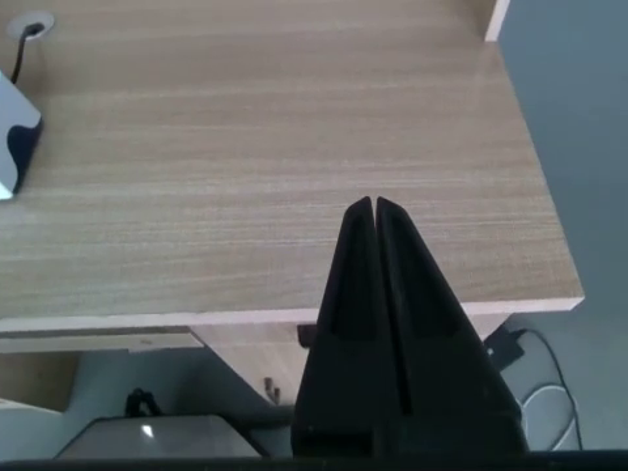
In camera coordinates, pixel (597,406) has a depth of 991 millimetres.
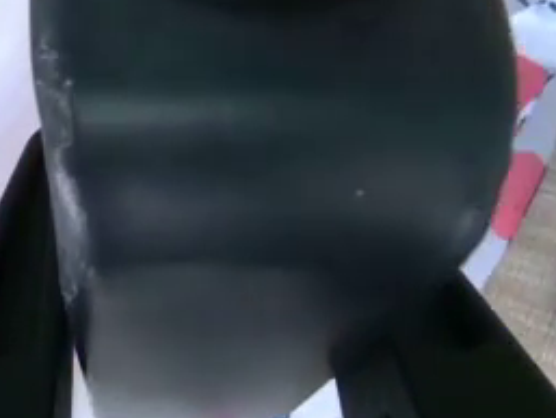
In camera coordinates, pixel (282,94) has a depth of 60 millimetres.
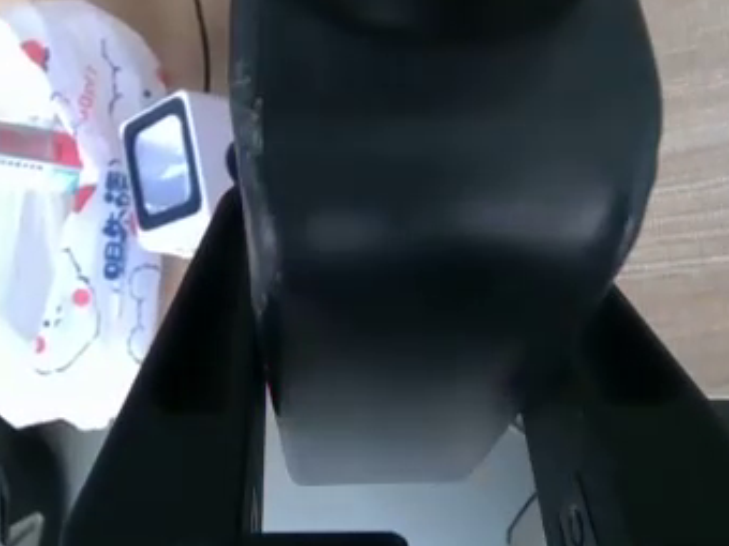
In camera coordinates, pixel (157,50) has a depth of 651 millimetres.
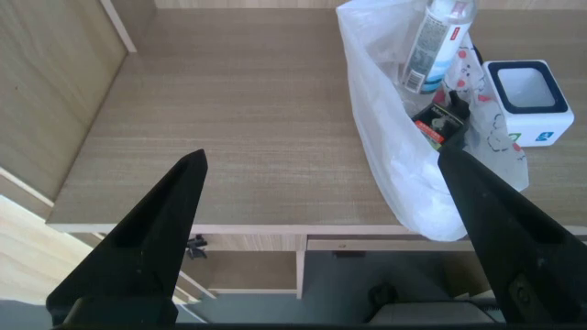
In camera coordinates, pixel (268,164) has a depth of 407 millimetres.
